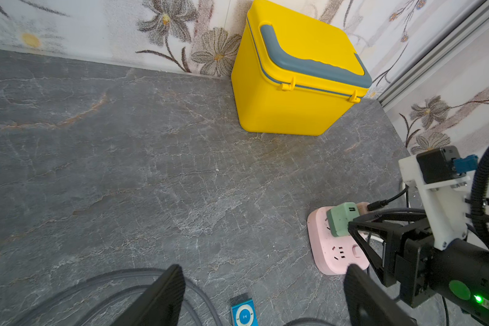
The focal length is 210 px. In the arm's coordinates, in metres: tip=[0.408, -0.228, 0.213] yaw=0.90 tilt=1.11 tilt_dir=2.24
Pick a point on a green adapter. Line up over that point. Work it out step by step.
Green adapter: at (343, 212)
Where the gripper would land: (192, 294)
Error right in the image ~ 0.196 m
Error up in the image ~ 0.101 m
Image right, in the arm's axes = (cos(yaw), sin(yaw)) = (cos(0.90), sin(0.90)) = (0.622, 0.783)
Image up, in the arm's axes = (-sin(yaw), cos(yaw)) = (-0.783, 0.622)
Move = error right * image right + error up * image up = 0.196 * (0.622, 0.783) + 0.101 * (-0.783, 0.622) = (0.043, 0.216) m
Goal = tip + move = (0.408, -0.228) + (0.043, 0.216) = (0.451, -0.012) m
Distance to move = sqrt(0.043**2 + 0.216**2) = 0.220 m
Lined up to begin with (within 0.02 m)? 0.220 >= 0.02, so no
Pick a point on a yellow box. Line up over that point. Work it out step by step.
Yellow box: at (300, 75)
Where the gripper would land: (192, 294)
Error right in the image ~ 0.083 m
Error up in the image ~ 0.249 m
Image right, in the arm's axes = (cos(yaw), sin(yaw)) = (cos(0.90), sin(0.90)) = (0.622, 0.783)
Image up, in the arm's axes = (-sin(yaw), cos(yaw)) = (-0.783, 0.622)
Move = error right * image right + error up * image up = 0.083 * (0.622, 0.783) + 0.249 * (-0.783, 0.622) = (-0.143, 0.220) m
Goal = tip + move = (0.408, -0.228) + (-0.143, 0.220) = (0.265, -0.008) m
Distance to move = sqrt((-0.143)**2 + 0.220**2) = 0.262 m
Lined up to begin with (within 0.02 m)? 0.262 >= 0.02, so no
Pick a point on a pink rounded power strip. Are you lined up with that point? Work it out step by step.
Pink rounded power strip: at (335, 252)
Where the gripper would land: (192, 294)
Error right in the image ~ 0.202 m
Error up in the image ~ 0.054 m
Image right, in the arm's axes = (cos(yaw), sin(yaw)) = (cos(0.90), sin(0.90)) = (0.622, 0.783)
Image up, in the arm's axes = (-sin(yaw), cos(yaw)) = (-0.783, 0.622)
Move = error right * image right + error up * image up = 0.202 * (0.622, 0.783) + 0.054 * (-0.783, 0.622) = (0.083, 0.192) m
Goal = tip + move = (0.408, -0.228) + (0.083, 0.192) = (0.491, -0.036) m
Distance to move = sqrt(0.083**2 + 0.192**2) = 0.209 m
Lined up (within 0.02 m)? 0.209 >= 0.02, so no
